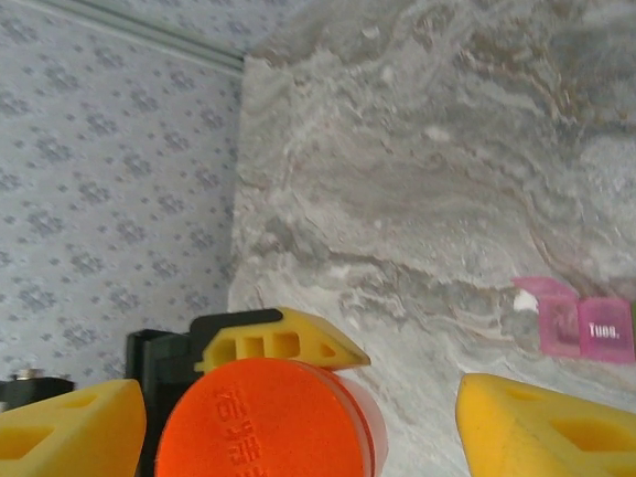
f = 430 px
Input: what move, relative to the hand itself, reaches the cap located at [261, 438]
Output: 0.9 centimeters to the left, then 1.4 centimeters down, then 0.1 centimeters forward
